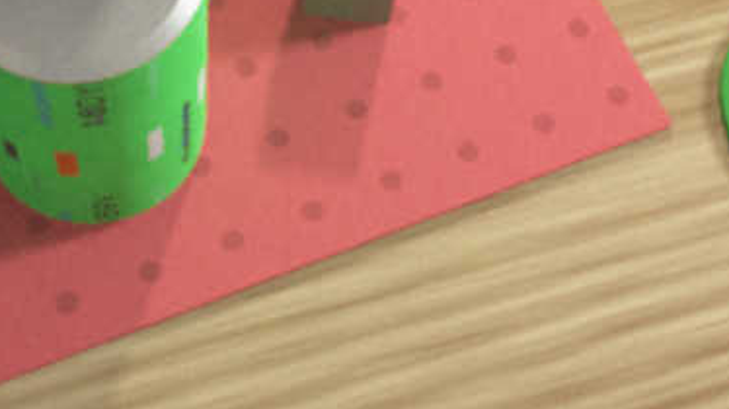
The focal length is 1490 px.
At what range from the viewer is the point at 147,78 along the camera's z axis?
399 mm

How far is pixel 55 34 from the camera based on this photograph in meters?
0.385

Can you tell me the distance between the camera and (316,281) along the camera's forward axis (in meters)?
0.487

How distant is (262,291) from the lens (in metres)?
0.484
